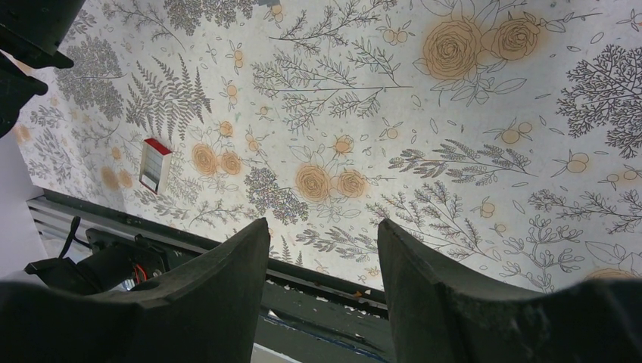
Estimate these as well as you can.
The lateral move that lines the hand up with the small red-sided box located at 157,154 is 21 centimeters to the left.
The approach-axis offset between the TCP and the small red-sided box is 21 centimeters.
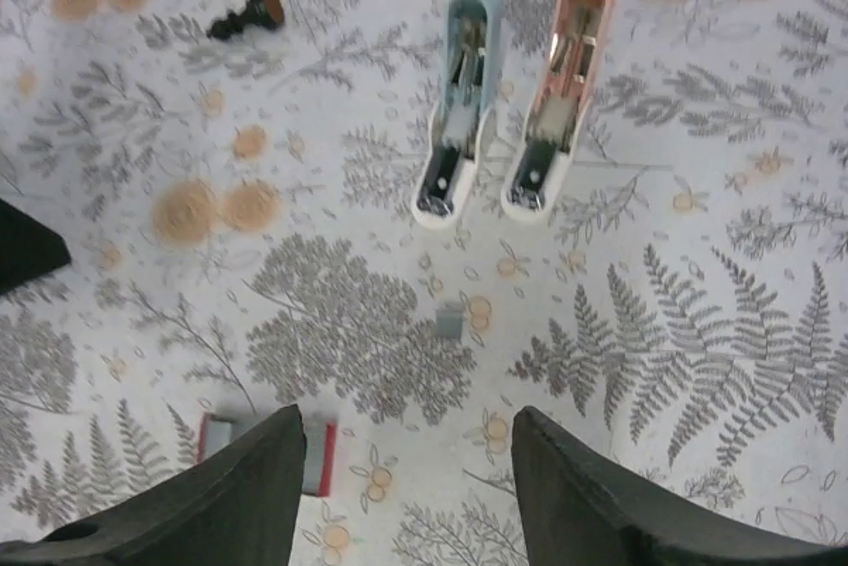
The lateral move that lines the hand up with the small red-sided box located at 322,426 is 4 centimeters to the left.
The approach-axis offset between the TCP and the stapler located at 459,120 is 20 centimeters.
